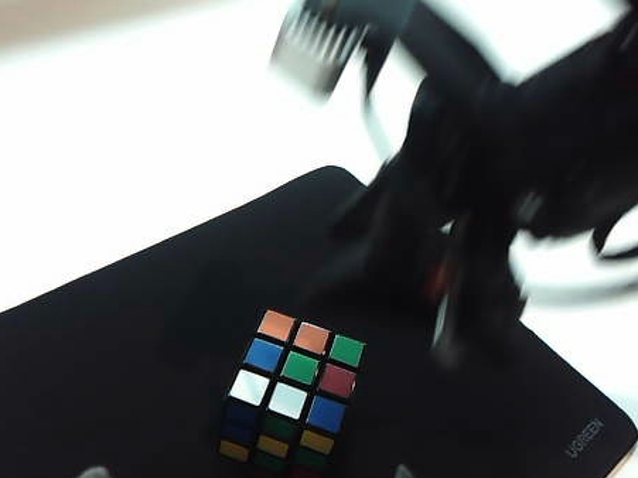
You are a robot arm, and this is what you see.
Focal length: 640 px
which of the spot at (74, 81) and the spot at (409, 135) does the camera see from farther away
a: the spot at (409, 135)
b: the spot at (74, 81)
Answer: b
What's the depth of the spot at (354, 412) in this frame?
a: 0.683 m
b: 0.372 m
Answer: b
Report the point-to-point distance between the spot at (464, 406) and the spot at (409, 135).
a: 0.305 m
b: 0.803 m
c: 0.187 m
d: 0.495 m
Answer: c
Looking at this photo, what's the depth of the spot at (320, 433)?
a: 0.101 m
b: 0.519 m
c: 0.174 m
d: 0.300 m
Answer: d
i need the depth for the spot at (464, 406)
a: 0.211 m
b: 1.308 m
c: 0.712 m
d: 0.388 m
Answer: d
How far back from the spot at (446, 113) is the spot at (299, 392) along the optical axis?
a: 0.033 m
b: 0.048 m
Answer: b
